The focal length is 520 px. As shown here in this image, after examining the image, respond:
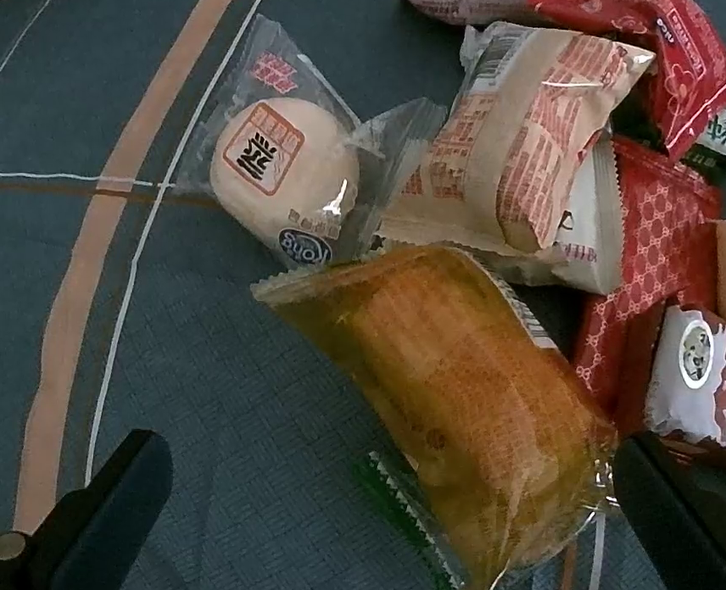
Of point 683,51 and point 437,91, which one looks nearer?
point 683,51

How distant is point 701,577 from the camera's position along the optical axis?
0.197 feet

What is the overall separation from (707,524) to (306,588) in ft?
0.496

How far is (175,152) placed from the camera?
0.256m

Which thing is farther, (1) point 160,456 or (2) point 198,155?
(2) point 198,155

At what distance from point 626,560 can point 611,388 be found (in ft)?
0.218

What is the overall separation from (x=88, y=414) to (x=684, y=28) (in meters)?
0.309

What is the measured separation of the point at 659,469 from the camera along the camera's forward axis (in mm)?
80

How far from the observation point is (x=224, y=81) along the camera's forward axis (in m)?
0.269

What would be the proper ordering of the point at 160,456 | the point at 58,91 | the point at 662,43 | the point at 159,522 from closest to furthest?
the point at 160,456 → the point at 662,43 → the point at 159,522 → the point at 58,91

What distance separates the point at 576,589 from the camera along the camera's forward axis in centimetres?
15.4

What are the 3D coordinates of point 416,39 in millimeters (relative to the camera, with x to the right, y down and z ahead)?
(28, -139, 256)

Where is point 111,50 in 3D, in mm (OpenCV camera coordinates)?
(-180, -170, 305)

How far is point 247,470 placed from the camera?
192 mm

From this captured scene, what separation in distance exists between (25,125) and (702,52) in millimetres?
403

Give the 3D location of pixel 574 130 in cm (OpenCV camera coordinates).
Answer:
(7.1, -5.5, 15.8)

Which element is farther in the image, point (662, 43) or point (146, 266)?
point (146, 266)

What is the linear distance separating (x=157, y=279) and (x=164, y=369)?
0.144ft

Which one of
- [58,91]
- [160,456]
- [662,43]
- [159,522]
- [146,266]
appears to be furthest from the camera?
[58,91]

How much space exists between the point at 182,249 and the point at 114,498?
0.171 meters

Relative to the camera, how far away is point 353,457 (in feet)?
0.615

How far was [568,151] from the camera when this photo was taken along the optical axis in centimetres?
15.7

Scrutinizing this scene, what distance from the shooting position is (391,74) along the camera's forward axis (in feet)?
0.820
